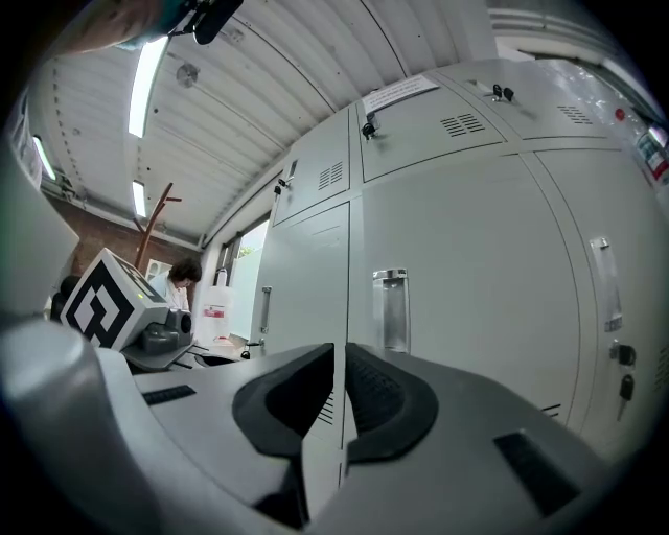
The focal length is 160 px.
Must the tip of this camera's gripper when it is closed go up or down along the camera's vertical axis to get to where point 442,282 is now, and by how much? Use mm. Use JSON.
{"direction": "up", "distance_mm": 34}

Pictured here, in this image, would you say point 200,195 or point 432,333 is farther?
point 200,195

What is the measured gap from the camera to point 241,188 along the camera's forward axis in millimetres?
2123

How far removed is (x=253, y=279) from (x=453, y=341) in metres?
2.287

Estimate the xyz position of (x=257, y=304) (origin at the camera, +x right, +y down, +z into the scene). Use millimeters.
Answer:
(-199, 98, 370)

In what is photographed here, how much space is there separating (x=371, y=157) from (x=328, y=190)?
0.114 meters

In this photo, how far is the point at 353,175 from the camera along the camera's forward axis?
0.962 feet

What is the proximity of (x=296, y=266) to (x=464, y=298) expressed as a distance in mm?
283

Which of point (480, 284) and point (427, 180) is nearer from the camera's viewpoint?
point (480, 284)

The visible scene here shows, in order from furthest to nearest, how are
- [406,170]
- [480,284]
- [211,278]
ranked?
1. [211,278]
2. [406,170]
3. [480,284]

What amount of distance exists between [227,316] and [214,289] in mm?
258

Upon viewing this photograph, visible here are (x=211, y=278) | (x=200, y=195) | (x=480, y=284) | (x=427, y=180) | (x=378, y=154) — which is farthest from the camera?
(x=211, y=278)

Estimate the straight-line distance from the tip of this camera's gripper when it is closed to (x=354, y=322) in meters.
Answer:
0.111

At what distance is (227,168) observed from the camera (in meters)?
1.707

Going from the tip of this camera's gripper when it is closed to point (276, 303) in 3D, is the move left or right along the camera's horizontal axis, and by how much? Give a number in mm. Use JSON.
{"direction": "left", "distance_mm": 123}

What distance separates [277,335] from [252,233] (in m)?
2.787

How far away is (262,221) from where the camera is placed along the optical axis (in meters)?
2.408

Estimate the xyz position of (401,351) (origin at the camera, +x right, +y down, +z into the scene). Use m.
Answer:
(0.076, 0.099, 0.162)

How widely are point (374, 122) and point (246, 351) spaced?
2.069ft

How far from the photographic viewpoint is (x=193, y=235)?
11.133 feet

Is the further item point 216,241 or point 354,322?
point 216,241

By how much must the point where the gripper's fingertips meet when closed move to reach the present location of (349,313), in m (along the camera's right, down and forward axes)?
(0.026, 0.015, 0.112)

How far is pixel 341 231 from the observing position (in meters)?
0.271

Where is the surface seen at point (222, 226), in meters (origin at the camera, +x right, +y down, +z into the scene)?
(-2.379, -0.827, 2.824)

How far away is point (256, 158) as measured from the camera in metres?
1.638

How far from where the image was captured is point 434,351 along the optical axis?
142 mm

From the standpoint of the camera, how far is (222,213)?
8.835 ft
